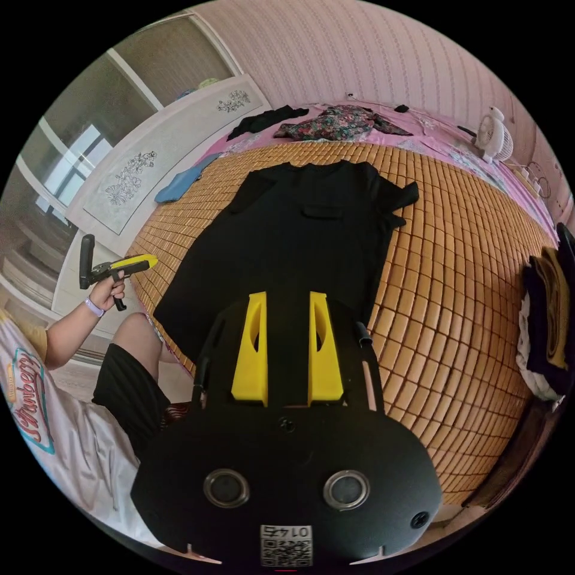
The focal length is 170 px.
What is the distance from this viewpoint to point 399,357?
199 millimetres

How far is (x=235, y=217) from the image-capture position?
415mm

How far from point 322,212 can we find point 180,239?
47.4cm

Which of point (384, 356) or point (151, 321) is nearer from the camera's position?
point (384, 356)

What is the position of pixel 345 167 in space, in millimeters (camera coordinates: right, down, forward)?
(160, -346, 372)

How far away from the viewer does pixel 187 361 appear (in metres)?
0.31

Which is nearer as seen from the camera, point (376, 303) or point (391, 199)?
point (376, 303)

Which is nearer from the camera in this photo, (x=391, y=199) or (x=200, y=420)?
(x=200, y=420)

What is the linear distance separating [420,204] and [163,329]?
0.70 metres

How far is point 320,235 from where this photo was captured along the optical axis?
1.038 feet

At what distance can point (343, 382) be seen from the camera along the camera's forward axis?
6.1 centimetres

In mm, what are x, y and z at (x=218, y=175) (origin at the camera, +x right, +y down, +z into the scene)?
(-317, -538, 626)

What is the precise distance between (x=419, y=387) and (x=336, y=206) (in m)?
0.37

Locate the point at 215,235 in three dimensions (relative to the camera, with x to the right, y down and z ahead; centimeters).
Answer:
(-19.8, -15.8, 41.9)

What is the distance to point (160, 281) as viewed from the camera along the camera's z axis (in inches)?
17.91

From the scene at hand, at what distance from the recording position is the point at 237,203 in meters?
0.44

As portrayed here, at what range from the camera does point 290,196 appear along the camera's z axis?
0.39m

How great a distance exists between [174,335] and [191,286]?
5.07 inches

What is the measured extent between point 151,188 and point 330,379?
4.374 ft

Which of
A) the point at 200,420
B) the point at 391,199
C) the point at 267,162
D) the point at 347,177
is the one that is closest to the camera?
the point at 200,420

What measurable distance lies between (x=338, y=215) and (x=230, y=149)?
1002 millimetres

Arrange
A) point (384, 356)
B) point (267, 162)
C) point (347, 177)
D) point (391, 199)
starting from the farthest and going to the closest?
point (267, 162) → point (347, 177) → point (391, 199) → point (384, 356)

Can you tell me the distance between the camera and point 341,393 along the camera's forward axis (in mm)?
57
